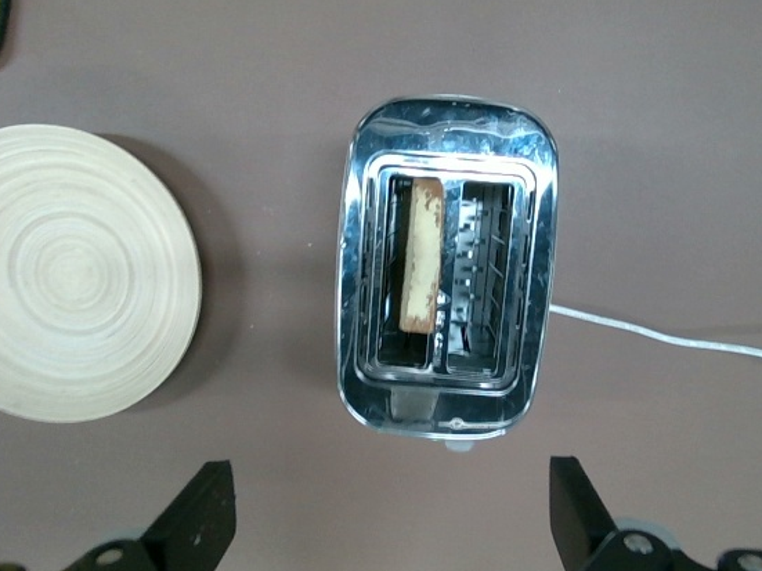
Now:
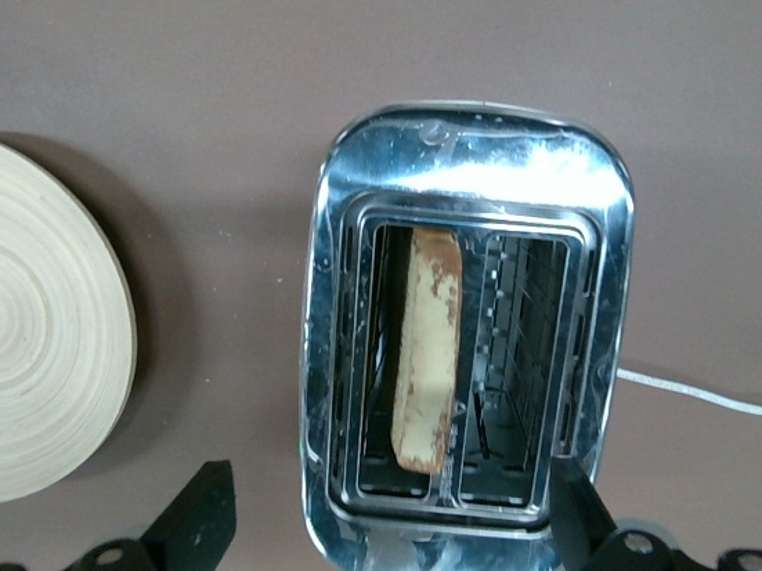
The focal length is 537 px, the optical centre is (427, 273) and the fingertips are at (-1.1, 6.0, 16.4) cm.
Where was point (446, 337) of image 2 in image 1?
[434, 234]
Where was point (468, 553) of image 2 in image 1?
[453, 407]
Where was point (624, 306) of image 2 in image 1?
[553, 229]
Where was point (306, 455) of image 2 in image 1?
[340, 337]
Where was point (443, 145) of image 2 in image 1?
[431, 122]
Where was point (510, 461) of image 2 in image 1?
[485, 353]
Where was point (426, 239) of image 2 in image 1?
[421, 179]
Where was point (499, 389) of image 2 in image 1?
[478, 316]
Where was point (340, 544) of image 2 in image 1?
[365, 402]
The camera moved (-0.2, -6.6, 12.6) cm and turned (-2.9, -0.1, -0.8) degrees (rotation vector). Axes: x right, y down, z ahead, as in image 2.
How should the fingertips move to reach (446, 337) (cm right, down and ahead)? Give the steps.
Same point in image 1: (434, 234)
Lens distortion: small
Corrected for the turn = (434, 234) rotated by (2.9, 0.1, 0.8) degrees = (436, 207)
Parallax in y = 207 − 337 = -130 px
Pixels from centre = 207 − 273 = -66 px
Depth = (focal length × move down − pixels from centre × move ahead) / parallax = (537 × (-6.6) − (-66) × 12.6) / (-130) = (-3544.2 − (-831.6)) / (-130) = -2712.6 / (-130) = 20.9 cm
Right of the camera = (x − centre x) × depth / focal length = (446 − 427) × 20.9 / 537 = 0.7 cm
Down from the camera = (y − centre y) × depth / focal length = (337 − 273) × 20.9 / 537 = 2.5 cm
Offset = (right, down, depth) − fingertips = (0.7, 2.5, 20.9) − (-1.1, 6.0, 16.4) = (1.8, -3.5, 4.5) cm
If I closed now, would that point be between the fingertips? no
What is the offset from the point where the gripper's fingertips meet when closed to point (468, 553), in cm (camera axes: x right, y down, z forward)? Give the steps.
Same point in image 1: (453, 407)
Lens distortion: small
Corrected for the turn = (453, 407) rotated by (2.9, 0.1, 0.8) degrees = (452, 379)
Parallax in y = 379 − 553 = -174 px
Pixels from centre = 379 − 273 = 106 px
Depth = (focal length × move down − pixels from centre × move ahead) / parallax = (537 × (-6.6) − 106 × 12.6) / (-174) = (-3544.2 − 1335.6) / (-174) = -4879.8 / (-174) = 28.0 cm
Right of the camera ≈ 2.1 cm
Down from the camera ≈ 14.8 cm
Offset = (right, down, depth) − fingertips = (2.1, 14.8, 28.0) − (-1.1, 6.0, 16.4) = (3.2, 8.8, 11.6) cm
If I closed now, would that point be between the fingertips? no
